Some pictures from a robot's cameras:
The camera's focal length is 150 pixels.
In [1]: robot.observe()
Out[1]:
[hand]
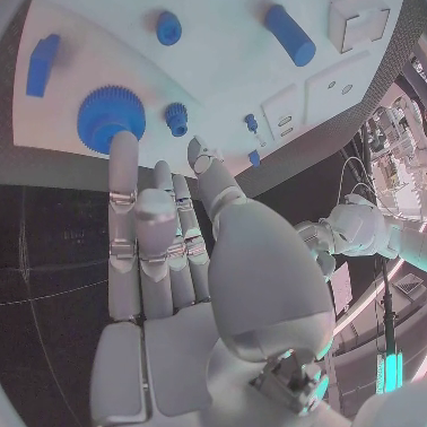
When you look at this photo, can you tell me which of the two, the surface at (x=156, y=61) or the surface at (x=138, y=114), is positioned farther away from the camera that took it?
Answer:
The surface at (x=138, y=114).
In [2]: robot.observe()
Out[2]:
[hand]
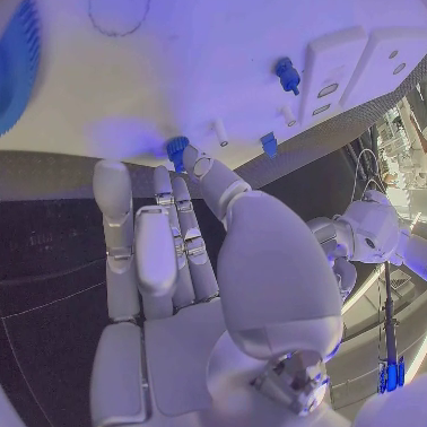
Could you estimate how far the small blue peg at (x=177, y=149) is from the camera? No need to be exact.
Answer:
~0.13 m.
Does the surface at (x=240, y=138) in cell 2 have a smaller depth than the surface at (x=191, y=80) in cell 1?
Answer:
No.
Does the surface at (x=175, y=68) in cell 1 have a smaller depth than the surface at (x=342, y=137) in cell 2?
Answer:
Yes.
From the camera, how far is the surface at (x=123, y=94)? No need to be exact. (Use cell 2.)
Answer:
~0.07 m.
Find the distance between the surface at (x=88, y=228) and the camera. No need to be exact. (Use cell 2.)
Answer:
~0.53 m.
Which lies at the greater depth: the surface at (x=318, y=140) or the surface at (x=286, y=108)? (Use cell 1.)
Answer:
The surface at (x=318, y=140).
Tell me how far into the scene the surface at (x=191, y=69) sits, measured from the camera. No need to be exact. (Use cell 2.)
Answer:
~0.07 m.
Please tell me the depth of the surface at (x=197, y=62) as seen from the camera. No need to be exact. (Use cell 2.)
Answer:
~0.07 m.
